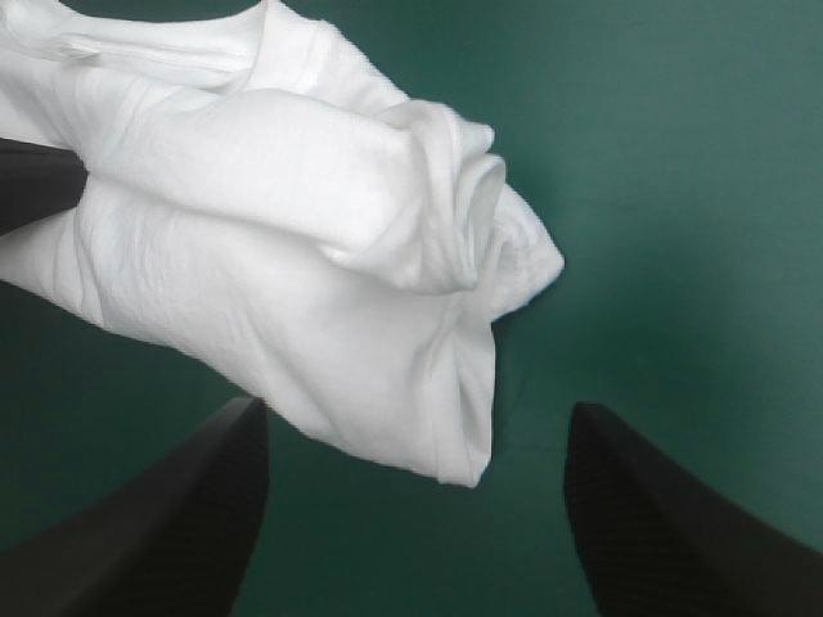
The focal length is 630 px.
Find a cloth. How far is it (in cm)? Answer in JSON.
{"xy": [301, 225], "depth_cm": 17.2}
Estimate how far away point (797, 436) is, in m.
0.19
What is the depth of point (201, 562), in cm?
8.9
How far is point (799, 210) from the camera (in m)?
0.19
